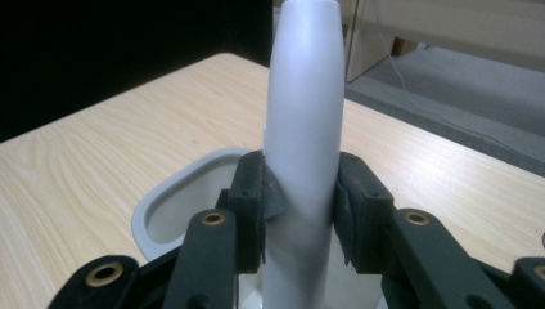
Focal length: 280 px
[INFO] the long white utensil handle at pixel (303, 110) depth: 8.3 cm
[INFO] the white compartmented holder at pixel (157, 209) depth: 14.0 cm
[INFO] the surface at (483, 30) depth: 116.6 cm
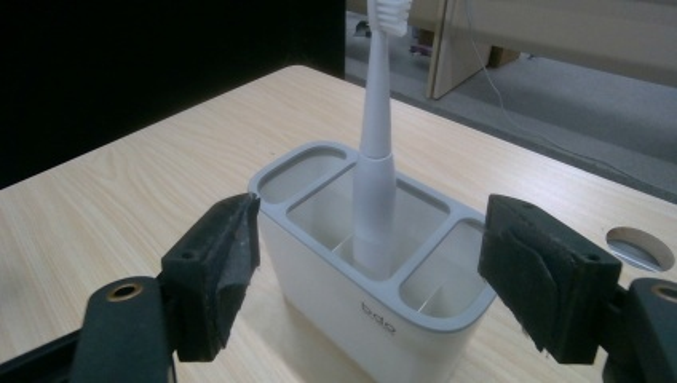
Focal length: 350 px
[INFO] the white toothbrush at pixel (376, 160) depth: 16.7 cm
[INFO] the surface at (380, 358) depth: 19.6 cm
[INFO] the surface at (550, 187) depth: 36.4 cm
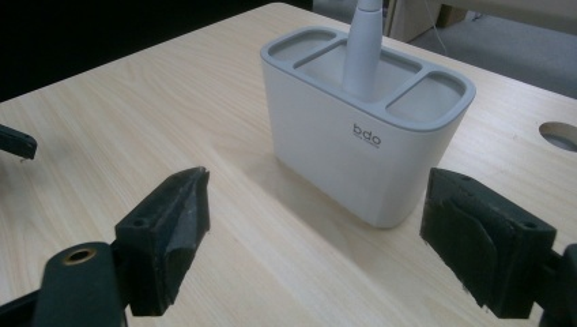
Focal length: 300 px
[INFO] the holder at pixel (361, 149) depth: 19.5 cm
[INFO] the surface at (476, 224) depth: 7.4 cm
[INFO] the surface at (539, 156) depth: 29.8 cm
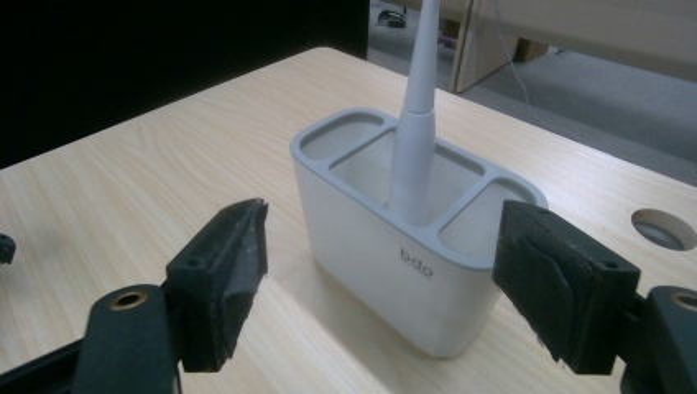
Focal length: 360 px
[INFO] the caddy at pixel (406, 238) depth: 17.4 cm
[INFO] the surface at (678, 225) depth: 32.8 cm
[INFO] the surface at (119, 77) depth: 79.2 cm
